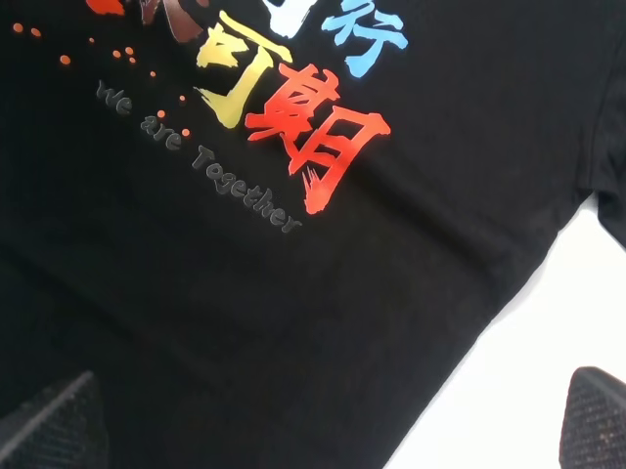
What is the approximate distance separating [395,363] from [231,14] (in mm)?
202

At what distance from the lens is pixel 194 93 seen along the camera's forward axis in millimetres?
309

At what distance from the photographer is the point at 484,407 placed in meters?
0.316

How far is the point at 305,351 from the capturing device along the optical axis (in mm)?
310

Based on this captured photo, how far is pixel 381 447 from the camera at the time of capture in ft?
1.020

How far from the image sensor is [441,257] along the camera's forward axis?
314 millimetres

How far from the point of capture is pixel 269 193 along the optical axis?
31.2 cm

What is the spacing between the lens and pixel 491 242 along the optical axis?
1.032ft

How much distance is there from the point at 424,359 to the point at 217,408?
0.111m

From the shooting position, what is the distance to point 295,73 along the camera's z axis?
309 mm

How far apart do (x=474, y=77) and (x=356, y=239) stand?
0.107 m

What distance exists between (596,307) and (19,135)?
0.317 m

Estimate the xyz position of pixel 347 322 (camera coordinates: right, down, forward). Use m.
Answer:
(0.020, 0.044, 0.311)

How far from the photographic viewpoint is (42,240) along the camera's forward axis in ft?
1.006

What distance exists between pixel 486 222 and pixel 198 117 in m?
0.162

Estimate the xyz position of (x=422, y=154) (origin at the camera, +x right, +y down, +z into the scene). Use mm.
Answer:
(59, -45, 314)

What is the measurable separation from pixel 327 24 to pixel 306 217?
10.2 centimetres

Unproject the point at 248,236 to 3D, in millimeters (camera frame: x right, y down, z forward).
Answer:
(-33, -1, 310)
